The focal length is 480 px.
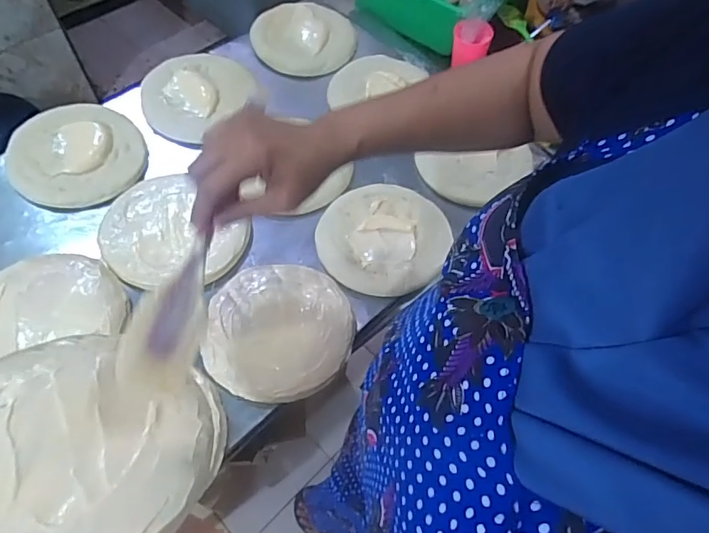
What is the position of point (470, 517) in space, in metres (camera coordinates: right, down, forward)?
(0.050, 0.109, 0.206)

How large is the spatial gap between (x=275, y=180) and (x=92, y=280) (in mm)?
409

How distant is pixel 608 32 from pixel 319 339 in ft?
1.54

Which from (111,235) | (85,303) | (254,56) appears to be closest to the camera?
(85,303)

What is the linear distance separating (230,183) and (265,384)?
12.76 inches

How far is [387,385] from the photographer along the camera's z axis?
1.024 ft

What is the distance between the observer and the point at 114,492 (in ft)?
1.14

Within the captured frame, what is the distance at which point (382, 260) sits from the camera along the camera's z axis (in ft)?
2.38

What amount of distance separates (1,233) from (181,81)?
0.39 metres

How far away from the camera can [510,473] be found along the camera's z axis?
19.8 cm

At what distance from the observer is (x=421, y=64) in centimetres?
99.7

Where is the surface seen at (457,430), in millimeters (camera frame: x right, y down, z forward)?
(49, 78, 227)

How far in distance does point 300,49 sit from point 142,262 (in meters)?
0.53

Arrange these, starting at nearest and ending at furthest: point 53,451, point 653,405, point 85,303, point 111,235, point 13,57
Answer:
point 653,405, point 53,451, point 85,303, point 111,235, point 13,57

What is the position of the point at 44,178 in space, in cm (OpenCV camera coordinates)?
(-46.7, -13.2, 74.2)

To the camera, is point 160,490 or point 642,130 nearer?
point 642,130

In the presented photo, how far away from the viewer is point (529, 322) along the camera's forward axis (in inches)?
9.33

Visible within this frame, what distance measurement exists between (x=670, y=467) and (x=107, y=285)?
0.68 m

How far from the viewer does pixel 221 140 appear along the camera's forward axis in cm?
37.9

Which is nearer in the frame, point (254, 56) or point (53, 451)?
point (53, 451)

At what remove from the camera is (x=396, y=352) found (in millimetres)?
335

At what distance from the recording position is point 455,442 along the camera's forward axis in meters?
0.23
